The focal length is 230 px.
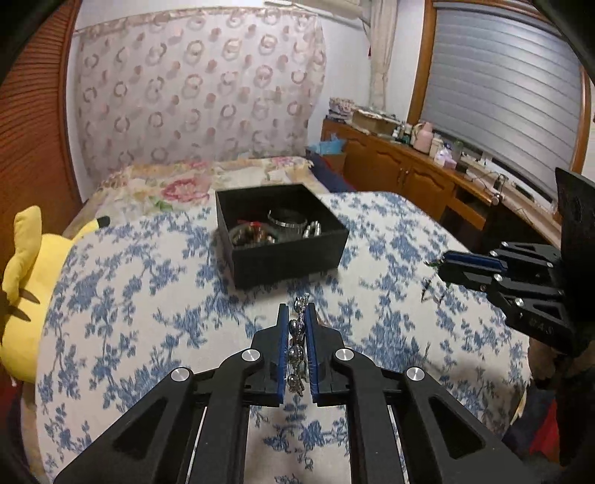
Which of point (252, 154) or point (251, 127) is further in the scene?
point (252, 154)

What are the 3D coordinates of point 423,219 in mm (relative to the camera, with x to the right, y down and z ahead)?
(264, -71, 427)

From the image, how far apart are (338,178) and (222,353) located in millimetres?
1249

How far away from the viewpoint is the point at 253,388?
0.223 ft

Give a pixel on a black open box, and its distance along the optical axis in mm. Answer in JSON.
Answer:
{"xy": [286, 253], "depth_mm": 227}

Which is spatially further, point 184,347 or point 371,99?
point 371,99

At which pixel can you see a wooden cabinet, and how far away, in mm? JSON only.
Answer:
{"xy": [409, 171], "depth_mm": 1347}

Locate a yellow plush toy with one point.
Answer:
[26, 298]

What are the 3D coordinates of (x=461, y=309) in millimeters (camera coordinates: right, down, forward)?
(223, 76, 245)

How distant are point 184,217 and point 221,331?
21.0cm

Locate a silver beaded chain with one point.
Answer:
(296,350)

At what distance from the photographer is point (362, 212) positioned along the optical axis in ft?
1.323

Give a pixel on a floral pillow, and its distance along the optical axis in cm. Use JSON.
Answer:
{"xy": [193, 182], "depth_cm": 105.4}

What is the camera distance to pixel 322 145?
1774mm

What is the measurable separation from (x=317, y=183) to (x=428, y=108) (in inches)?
53.73

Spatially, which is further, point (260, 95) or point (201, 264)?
point (260, 95)

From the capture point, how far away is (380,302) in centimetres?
24.6

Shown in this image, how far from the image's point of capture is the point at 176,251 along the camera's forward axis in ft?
0.870

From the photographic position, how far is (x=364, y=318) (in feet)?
0.744

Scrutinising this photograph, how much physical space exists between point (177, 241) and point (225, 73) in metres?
1.934

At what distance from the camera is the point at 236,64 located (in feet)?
4.585

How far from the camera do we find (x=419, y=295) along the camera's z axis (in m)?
0.260
